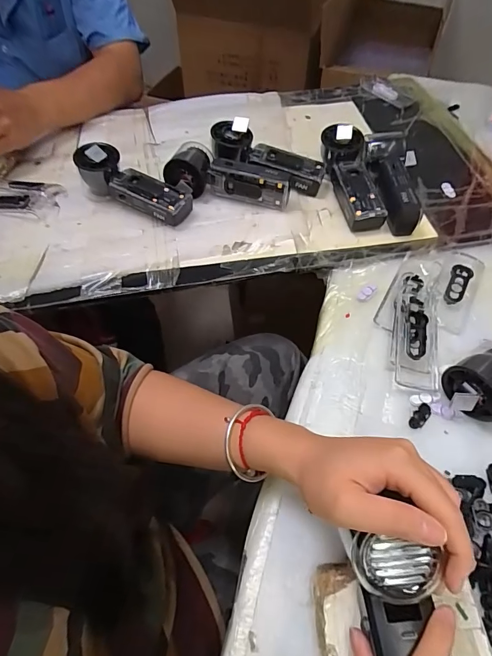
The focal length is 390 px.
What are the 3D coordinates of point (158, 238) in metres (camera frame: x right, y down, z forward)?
(-0.110, -0.112, 0.490)

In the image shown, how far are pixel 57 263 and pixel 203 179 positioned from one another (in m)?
0.212

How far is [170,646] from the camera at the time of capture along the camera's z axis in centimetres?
39.4

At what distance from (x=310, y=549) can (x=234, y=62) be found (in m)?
1.715

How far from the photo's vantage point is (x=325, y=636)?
0.867 feet

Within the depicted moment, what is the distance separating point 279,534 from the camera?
31.8 centimetres

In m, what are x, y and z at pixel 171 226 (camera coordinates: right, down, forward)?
(-0.096, -0.131, 0.504)

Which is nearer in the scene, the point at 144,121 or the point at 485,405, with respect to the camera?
the point at 485,405

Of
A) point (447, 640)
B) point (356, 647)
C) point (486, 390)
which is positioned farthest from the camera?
point (486, 390)

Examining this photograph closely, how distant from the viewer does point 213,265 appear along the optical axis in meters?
0.476

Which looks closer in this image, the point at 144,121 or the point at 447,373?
the point at 447,373

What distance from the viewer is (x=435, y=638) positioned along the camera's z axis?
22.3 centimetres

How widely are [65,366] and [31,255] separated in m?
0.245

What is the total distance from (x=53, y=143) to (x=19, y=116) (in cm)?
9.2

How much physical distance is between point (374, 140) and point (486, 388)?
0.381m

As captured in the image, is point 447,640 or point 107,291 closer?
point 447,640

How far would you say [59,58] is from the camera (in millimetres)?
782

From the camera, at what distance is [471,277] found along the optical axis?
0.450m

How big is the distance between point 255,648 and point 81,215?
51.1 cm

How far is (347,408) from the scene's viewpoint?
37.9 cm

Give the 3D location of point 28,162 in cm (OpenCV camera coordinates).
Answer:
(-34.2, -26.0, 61.2)

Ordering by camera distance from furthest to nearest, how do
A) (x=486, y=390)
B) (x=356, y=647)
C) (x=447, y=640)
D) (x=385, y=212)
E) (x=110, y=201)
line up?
(x=110, y=201) > (x=385, y=212) > (x=486, y=390) > (x=356, y=647) > (x=447, y=640)

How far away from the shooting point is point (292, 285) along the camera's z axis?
95.1 cm
